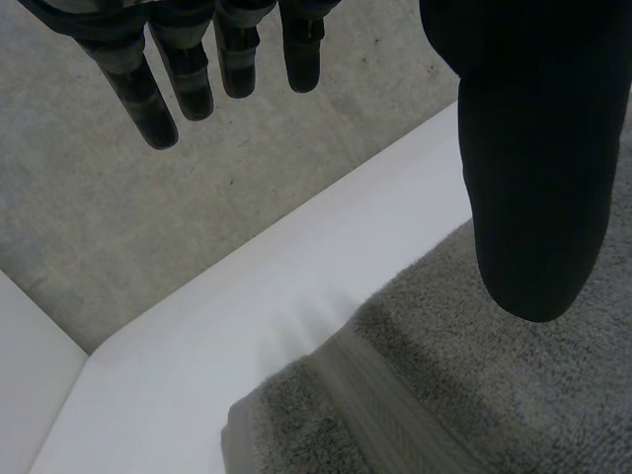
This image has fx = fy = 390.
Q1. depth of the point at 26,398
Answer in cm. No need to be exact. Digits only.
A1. 48

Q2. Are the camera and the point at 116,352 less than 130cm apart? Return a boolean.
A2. True

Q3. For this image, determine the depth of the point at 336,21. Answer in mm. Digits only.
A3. 688

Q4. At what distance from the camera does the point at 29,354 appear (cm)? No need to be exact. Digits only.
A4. 54

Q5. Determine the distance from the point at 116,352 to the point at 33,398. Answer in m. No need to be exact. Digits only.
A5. 0.12

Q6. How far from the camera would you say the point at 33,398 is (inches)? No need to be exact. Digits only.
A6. 19

